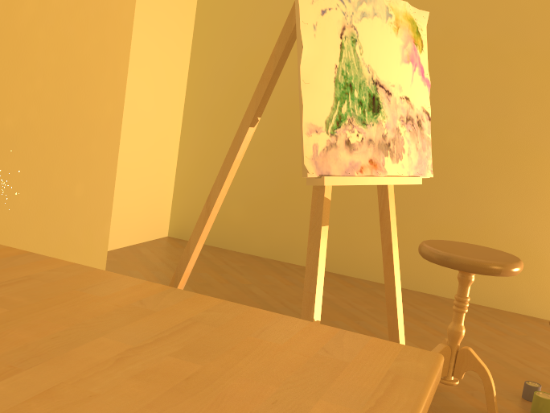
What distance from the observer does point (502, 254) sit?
8.30 feet

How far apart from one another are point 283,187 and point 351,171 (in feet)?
6.40

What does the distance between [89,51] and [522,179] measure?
3225 mm

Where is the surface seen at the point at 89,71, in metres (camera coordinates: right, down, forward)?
(-0.33, -0.24, 1.26)

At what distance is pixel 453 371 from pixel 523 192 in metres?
1.77

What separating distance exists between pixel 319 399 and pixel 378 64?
2.32 m

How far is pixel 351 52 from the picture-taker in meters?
2.56

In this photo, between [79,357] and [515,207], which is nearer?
[79,357]

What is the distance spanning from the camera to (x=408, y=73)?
296 centimetres

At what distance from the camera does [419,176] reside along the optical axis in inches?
118

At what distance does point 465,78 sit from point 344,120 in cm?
180

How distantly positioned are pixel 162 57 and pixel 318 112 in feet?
7.08

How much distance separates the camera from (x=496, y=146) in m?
4.02

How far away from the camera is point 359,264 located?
434 cm

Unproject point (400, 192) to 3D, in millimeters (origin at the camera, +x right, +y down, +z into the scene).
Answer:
(738, -85, 4220)

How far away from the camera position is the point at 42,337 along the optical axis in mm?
590

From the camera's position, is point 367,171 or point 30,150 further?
point 367,171

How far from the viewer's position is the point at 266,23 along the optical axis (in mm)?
4416

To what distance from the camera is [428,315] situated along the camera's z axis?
3.72m

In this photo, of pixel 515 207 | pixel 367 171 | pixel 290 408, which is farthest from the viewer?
pixel 515 207

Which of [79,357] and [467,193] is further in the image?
[467,193]

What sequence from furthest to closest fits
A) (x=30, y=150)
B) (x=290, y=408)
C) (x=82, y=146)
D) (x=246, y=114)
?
(x=246, y=114), (x=82, y=146), (x=30, y=150), (x=290, y=408)

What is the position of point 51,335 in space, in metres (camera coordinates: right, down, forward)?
(-0.19, 0.11, 0.60)
